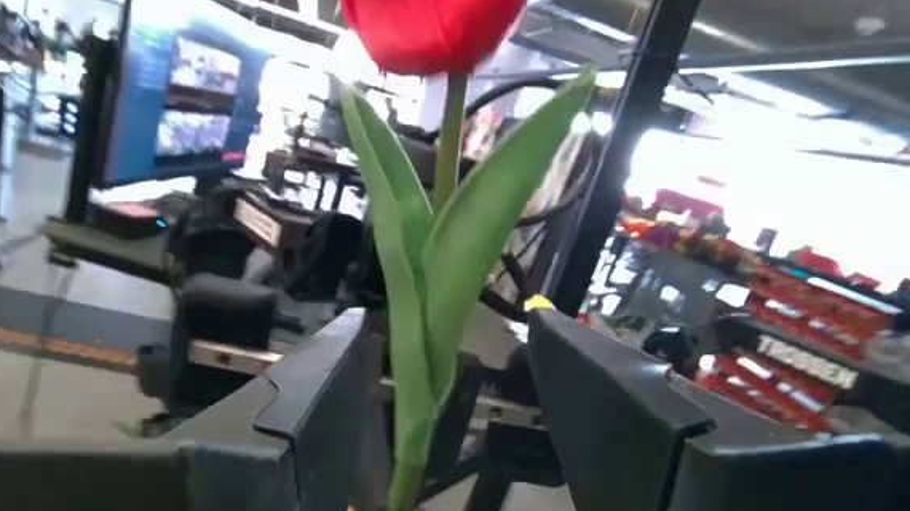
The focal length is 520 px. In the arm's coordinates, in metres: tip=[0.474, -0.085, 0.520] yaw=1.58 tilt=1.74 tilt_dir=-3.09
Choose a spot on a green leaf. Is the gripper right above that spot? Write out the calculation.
Green leaf: pixel (479, 216)
Going straight down, the gripper lands at: (451, 341)
Offset right in the picture ≈ -0.003 m
Offset up in the picture ≈ -0.006 m (measured parallel to the ground, though from here the point appears above the landing spot)
Picture right, in the arm's axes = (cos(yaw), sin(yaw)) = (cos(1.58), sin(1.58)) = (-0.009, 1.000)
Picture up, in the arm's axes = (-sin(yaw), cos(yaw)) = (-1.000, -0.009)
Move = offset right × picture right + offset up × picture up = -0.003 × (-0.009, 1.000) + (-0.006) × (-1.000, -0.009) = (0.006, -0.003) m
Target = tip + move = (0.474, -0.085) + (0.006, -0.003) = (0.480, -0.088) m
Distance to move = √(0.006² + (-0.003)²) = 0.007 m
Lined up (within 0.02 m)? 0.007 < 0.02, so yes
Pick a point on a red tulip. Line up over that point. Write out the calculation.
Red tulip: pixel (428, 7)
Going straight down, the gripper lands at: (451, 341)
Offset right in the picture ≈ -0.023 m
Offset up in the picture ≈ -0.001 m
Picture right, in the arm's axes = (cos(yaw), sin(yaw)) = (cos(1.58), sin(1.58)) = (-0.009, 1.000)
Picture up, in the arm's axes = (-sin(yaw), cos(yaw)) = (-1.000, -0.009)
Move = offset right × picture right + offset up × picture up = -0.023 × (-0.009, 1.000) + (-0.001) × (-1.000, -0.009) = (0.001, -0.023) m
Target = tip + move = (0.474, -0.085) + (0.001, -0.023) = (0.475, -0.108) m
Distance to move = √(0.001² + (-0.023)²) = 0.023 m
Lined up to begin with (within 0.02 m)? 0.023 ≥ 0.02, so no
